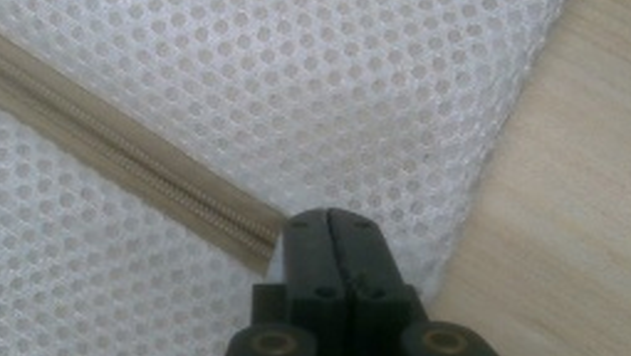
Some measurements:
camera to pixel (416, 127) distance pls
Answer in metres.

approximately 0.108 metres

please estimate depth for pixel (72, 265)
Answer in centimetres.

approximately 9.6 centimetres

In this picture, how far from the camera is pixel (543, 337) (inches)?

approximately 4.3 inches

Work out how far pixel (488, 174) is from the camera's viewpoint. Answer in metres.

approximately 0.114 metres

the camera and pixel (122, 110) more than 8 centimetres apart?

yes

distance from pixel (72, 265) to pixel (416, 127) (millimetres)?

approximately 71 millimetres

